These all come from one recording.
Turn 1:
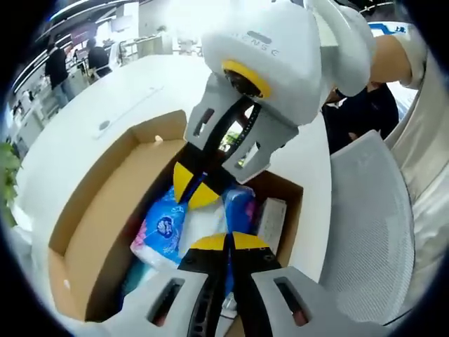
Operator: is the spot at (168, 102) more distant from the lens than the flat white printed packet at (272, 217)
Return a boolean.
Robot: true
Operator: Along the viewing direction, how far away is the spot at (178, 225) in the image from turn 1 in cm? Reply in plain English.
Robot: The distance between the lens and the spot at (178, 225) in the image from turn 1 is 12.4 centimetres.
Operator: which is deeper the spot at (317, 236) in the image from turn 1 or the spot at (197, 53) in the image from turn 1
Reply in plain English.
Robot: Of the spot at (317, 236) in the image from turn 1 and the spot at (197, 53) in the image from turn 1, the one sitting further away is the spot at (197, 53) in the image from turn 1.
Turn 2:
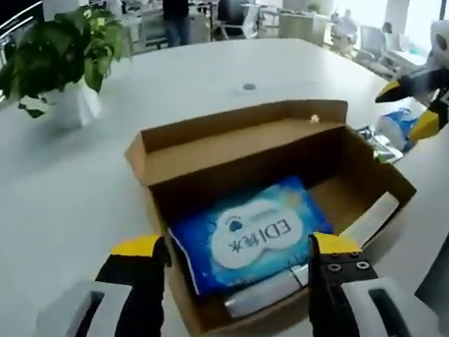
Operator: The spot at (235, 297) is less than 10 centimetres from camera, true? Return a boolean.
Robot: false
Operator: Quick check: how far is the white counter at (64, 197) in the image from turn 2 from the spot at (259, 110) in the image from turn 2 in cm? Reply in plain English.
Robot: The estimated distance from the spot at (259, 110) in the image from turn 2 to the white counter at (64, 197) in the image from turn 2 is 40.8 centimetres.
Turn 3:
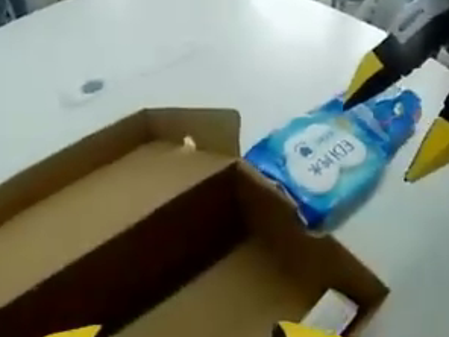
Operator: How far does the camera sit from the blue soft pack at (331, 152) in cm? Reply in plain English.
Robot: The distance between the lens and the blue soft pack at (331, 152) is 34.4 centimetres.
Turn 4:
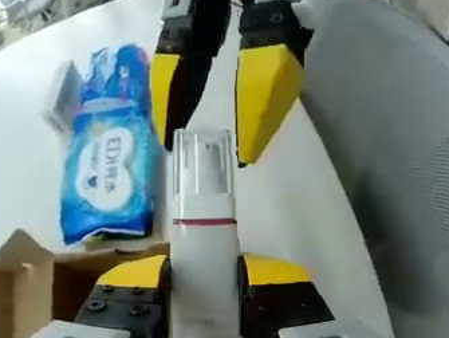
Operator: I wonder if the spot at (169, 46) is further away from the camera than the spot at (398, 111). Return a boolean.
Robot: false
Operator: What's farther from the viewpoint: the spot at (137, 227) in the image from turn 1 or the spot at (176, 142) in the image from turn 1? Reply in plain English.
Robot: In terms of distance to the camera, between the spot at (137, 227) in the image from turn 1 and the spot at (176, 142) in the image from turn 1 the larger belongs to the spot at (176, 142) in the image from turn 1.
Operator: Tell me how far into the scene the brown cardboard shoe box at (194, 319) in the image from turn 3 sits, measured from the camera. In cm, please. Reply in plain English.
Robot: Measured from the camera, the brown cardboard shoe box at (194, 319) in the image from turn 3 is 24.5 centimetres away.
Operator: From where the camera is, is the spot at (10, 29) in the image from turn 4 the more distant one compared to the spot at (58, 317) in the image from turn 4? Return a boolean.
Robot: true
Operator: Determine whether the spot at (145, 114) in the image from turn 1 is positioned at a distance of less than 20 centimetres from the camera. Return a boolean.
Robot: false
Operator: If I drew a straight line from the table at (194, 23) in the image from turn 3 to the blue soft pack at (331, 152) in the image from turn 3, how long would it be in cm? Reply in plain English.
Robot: The table at (194, 23) in the image from turn 3 and the blue soft pack at (331, 152) in the image from turn 3 sit about 46.4 centimetres from each other.
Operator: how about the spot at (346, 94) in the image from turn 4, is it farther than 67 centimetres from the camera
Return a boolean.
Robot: false
